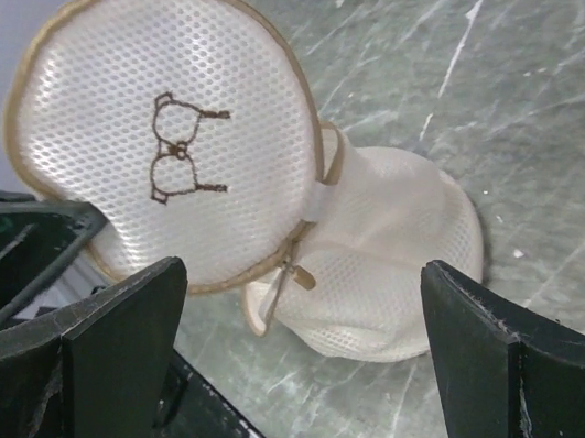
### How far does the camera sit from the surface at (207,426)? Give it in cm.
46 cm.

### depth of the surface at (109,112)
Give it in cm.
24 cm.

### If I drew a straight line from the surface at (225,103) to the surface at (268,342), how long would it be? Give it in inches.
11 in.

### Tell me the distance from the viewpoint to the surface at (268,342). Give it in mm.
450 mm.

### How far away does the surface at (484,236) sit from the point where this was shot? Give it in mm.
344 mm.

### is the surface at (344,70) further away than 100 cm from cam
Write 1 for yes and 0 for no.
0

